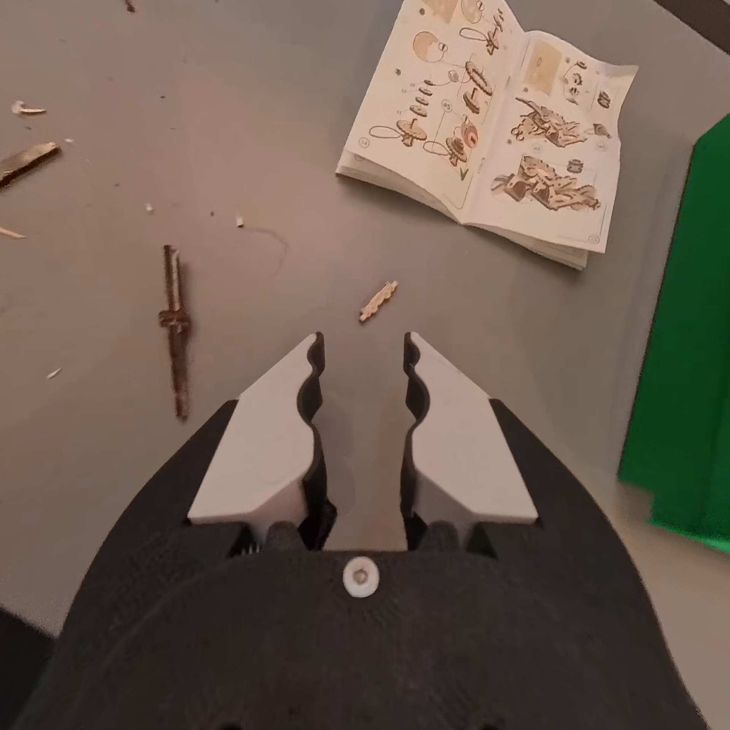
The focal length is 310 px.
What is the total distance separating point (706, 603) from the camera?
7.42 inches

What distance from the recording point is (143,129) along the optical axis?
0.185m

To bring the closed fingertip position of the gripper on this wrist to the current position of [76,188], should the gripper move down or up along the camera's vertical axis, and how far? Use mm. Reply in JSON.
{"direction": "up", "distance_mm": 87}

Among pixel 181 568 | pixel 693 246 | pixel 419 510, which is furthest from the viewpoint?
pixel 693 246

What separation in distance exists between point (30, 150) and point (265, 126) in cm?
13.0

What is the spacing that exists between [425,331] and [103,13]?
11.10 inches

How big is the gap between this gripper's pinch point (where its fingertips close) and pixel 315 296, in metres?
0.052

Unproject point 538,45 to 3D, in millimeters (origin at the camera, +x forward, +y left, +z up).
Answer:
(221, -125, 230)

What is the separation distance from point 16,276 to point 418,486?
23.5cm

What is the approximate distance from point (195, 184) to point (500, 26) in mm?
235

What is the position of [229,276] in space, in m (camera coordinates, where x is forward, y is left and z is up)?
(0.180, 0.080, 0.052)

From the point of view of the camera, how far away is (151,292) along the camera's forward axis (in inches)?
6.83

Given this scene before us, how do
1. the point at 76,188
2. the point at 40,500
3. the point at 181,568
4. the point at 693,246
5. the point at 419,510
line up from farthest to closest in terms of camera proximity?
the point at 693,246
the point at 76,188
the point at 40,500
the point at 419,510
the point at 181,568

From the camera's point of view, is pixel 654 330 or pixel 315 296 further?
pixel 654 330

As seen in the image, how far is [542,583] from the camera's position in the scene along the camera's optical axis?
0.052 m

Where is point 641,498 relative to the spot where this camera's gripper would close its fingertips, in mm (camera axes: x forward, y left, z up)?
(41, -174, -99)

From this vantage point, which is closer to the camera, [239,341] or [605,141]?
[239,341]

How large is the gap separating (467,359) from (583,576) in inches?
5.76

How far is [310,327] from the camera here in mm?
182

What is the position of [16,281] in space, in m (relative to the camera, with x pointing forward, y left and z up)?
(0.165, 0.188, 0.045)

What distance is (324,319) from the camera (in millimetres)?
184

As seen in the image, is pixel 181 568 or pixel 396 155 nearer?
pixel 181 568

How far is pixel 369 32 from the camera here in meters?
0.213

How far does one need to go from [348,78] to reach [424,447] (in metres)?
0.251

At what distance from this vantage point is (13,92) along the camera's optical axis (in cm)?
17.8

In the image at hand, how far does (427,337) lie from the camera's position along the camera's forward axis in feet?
0.624

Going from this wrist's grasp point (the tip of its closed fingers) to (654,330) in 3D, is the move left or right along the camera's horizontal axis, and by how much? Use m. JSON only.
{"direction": "right", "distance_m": 0.194}
